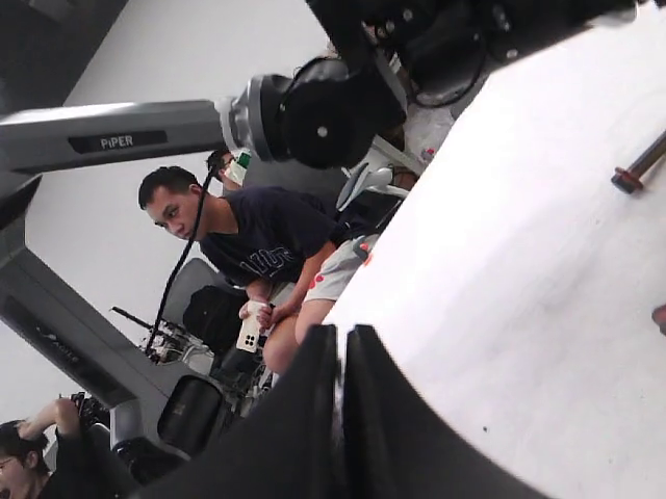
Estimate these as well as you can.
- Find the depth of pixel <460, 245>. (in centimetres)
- 50.2 cm.
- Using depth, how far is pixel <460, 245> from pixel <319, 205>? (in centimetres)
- 143.2 cm.
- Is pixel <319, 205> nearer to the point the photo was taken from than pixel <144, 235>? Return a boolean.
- True
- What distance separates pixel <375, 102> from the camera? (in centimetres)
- 25.9 cm.
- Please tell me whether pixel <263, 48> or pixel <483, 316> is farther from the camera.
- Pixel <263, 48>.
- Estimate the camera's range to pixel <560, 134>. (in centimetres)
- 44.6 cm.
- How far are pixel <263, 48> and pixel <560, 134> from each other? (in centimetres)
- 334.1 cm.
